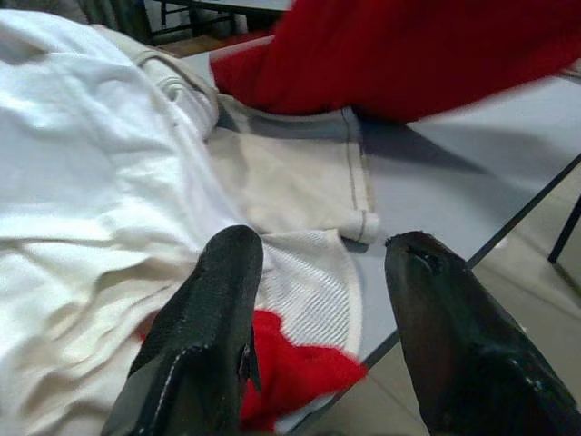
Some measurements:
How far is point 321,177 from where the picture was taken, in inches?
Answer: Its depth is about 13.5 inches.
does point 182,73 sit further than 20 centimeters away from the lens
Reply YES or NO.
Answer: YES
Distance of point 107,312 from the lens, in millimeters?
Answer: 173 millimeters from the camera.
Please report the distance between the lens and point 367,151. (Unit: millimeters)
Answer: It's 389 millimeters away.
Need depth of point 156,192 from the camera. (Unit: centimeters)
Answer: Its depth is about 23.6 centimeters.
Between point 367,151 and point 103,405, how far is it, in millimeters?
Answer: The distance is about 323 millimeters.
